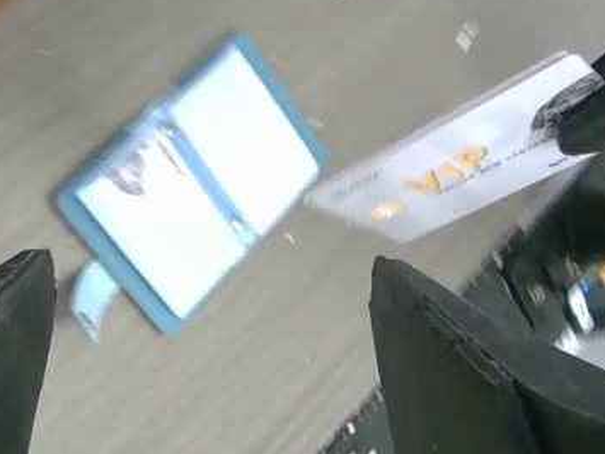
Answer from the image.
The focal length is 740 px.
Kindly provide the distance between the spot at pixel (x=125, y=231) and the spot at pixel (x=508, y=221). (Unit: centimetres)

33.8 cm

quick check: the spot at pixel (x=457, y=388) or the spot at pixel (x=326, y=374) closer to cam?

the spot at pixel (x=457, y=388)

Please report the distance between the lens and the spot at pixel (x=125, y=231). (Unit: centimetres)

39.8 cm

